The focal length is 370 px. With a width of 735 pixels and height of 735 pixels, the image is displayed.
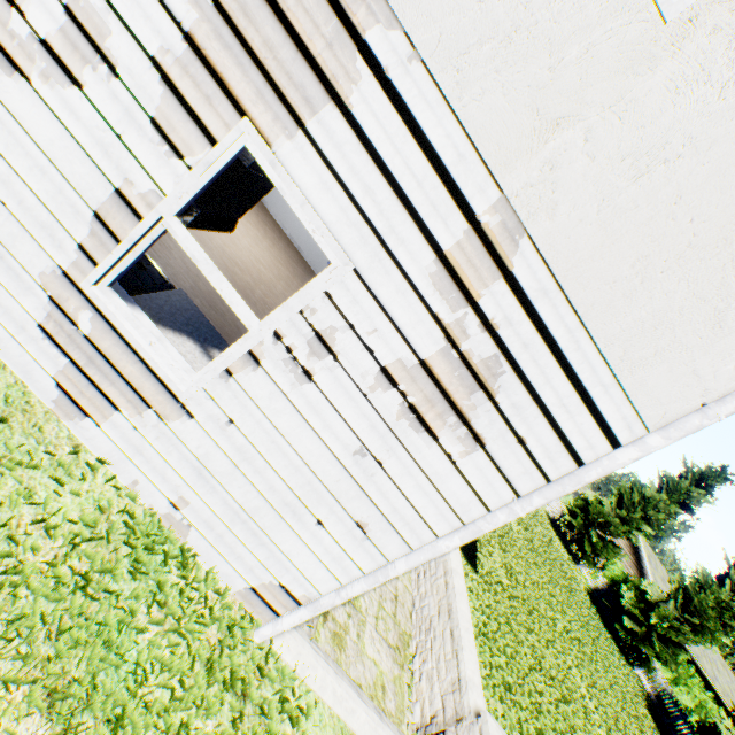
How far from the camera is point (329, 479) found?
2.77m

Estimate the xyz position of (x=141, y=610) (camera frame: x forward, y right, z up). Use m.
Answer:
(2.60, -1.60, -1.72)

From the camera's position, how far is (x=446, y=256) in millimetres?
2211

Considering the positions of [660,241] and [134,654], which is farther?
[134,654]

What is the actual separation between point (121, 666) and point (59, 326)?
2.30m

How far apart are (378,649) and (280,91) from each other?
18.0 feet

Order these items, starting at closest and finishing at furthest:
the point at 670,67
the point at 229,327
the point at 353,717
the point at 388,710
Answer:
the point at 670,67, the point at 353,717, the point at 388,710, the point at 229,327

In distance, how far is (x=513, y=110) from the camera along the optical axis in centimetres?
196

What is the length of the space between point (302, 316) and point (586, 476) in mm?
2126

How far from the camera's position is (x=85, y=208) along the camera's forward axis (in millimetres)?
2367

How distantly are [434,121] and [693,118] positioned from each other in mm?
1309

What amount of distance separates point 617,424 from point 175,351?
3.20m

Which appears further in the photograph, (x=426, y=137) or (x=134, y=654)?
(x=134, y=654)

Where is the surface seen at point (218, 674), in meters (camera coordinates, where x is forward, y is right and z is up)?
(2.75, -1.11, -2.30)

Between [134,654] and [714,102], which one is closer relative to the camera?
[714,102]

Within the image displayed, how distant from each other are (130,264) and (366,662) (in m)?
4.62

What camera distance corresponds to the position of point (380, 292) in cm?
232

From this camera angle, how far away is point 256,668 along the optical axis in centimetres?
305

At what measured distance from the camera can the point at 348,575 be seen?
9.93 ft

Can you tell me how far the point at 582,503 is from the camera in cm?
2895

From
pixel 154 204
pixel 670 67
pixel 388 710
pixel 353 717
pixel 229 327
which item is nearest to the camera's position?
pixel 670 67

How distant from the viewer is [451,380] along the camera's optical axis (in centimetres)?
244

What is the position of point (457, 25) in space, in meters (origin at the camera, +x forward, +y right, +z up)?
(1.88, 0.46, 1.74)
